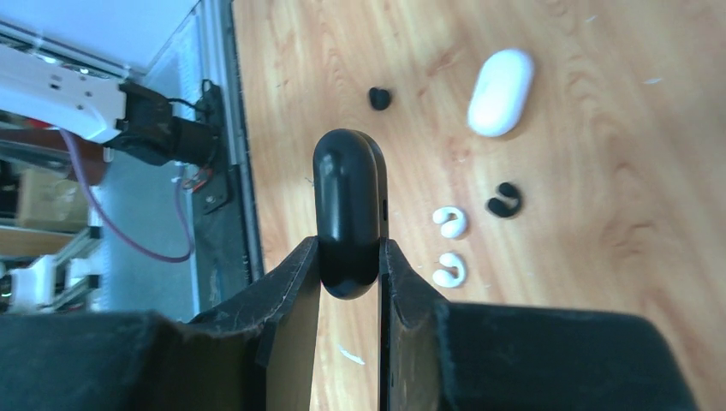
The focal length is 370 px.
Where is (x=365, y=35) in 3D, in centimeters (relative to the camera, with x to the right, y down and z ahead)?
(0.6, -18.4, 40.1)

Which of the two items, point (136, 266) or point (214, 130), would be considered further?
point (136, 266)

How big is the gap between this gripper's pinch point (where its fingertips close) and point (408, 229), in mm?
194

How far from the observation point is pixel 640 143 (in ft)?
0.78

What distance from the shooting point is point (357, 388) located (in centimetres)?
34.9

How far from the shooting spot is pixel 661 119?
0.759 feet

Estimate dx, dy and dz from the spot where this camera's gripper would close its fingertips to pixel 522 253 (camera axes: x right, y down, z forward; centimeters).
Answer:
(12.8, 2.0, 12.4)

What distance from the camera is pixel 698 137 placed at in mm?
220

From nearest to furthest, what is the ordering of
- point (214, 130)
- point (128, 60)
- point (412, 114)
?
1. point (412, 114)
2. point (214, 130)
3. point (128, 60)

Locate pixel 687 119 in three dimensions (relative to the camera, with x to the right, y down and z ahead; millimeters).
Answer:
(202, -52, 224)

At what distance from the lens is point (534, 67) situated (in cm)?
28.5

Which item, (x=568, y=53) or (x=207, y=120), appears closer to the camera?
(x=568, y=53)

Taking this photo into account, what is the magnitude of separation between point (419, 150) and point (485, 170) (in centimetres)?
6.6

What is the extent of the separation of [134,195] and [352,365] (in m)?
0.61

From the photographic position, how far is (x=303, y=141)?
442 mm

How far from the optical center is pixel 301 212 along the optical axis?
0.43 m

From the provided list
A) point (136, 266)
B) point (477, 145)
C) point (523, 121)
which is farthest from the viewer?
point (136, 266)

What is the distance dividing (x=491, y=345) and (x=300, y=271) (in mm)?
79

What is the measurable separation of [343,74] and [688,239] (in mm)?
335

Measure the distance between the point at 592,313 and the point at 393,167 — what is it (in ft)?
1.07

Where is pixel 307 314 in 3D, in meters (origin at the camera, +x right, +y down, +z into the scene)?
(-0.016, 0.034, 0.111)

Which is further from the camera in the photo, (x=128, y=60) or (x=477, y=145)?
(x=128, y=60)

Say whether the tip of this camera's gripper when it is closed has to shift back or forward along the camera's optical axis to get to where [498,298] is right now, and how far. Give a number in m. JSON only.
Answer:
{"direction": "forward", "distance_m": 0.131}

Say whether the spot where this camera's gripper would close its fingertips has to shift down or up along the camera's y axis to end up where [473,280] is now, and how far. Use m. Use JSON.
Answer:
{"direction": "down", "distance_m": 0.044}

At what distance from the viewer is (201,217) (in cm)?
55.8

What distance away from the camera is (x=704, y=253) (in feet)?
0.69

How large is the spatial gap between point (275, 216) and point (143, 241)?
38.0 cm
